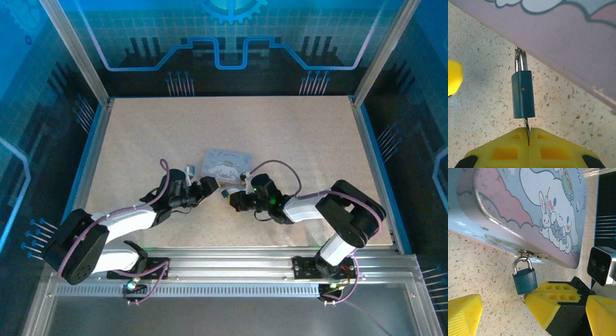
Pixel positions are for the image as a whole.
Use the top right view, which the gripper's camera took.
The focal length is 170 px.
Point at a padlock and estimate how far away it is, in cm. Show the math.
Pixel: (522, 94)
Endpoints: (512, 90), (533, 89)
Size in the image = sqrt((533 - 512)^2 + (90 - 89)^2) = 21 px
True size ≈ 1.1 cm
Distance = focal length * true size / size in the image = 170 * 1.1 / 21 = 8.9 cm
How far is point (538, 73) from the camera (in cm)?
14.4
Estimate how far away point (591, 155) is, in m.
0.06
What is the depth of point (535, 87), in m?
0.14
